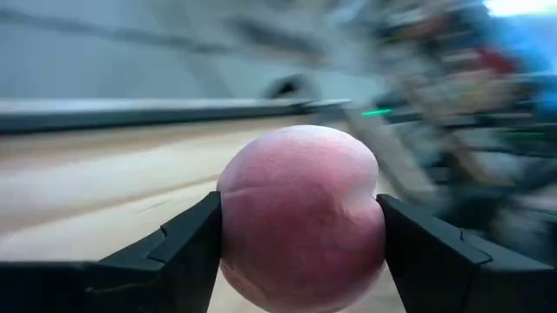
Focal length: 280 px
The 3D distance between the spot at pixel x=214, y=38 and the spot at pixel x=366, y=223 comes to 2.43 m.
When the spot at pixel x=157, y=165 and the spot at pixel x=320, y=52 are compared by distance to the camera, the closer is the spot at pixel x=157, y=165.
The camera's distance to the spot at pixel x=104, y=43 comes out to 1.57 m.
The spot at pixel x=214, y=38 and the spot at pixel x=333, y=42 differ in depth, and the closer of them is the spot at pixel x=214, y=38.
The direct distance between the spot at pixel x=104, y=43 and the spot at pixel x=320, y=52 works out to 2.44 m.
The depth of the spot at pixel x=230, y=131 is 0.45 m.
